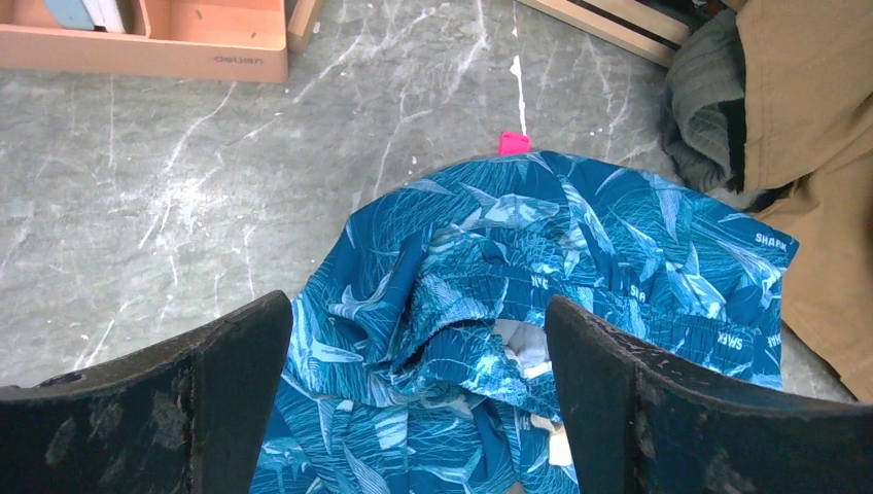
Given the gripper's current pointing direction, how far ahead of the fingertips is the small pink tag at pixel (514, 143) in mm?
229 mm

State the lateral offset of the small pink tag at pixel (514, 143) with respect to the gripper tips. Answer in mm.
right 71 mm

